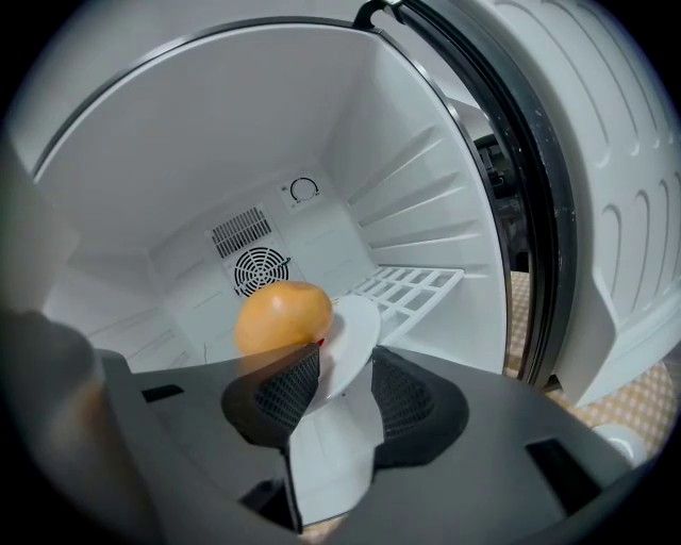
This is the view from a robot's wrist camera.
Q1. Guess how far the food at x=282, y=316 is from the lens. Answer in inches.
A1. around 4.3 inches

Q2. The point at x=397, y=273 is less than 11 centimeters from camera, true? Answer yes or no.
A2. no

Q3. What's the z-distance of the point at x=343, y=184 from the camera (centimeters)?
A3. around 23.8 centimeters

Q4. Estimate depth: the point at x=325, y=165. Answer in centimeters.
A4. around 24.5 centimeters

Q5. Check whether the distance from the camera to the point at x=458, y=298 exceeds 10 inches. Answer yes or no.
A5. no

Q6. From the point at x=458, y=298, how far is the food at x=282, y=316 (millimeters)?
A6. around 183 millimeters

